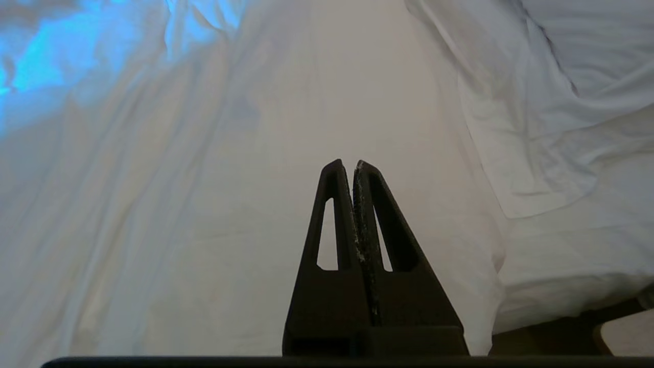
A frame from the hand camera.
I want to know how far the surface at 137,179 is from the camera. Answer: 0.458 metres.
What's the distance from my viewpoint to the duvet @ 255,154? Answer: 0.411 metres.
Compute the depth of the surface at 243,218 in camera coordinates. Answer: 0.366 metres.
Compute the depth of the surface at 183,343 in camera coordinates. Answer: 0.321 metres.
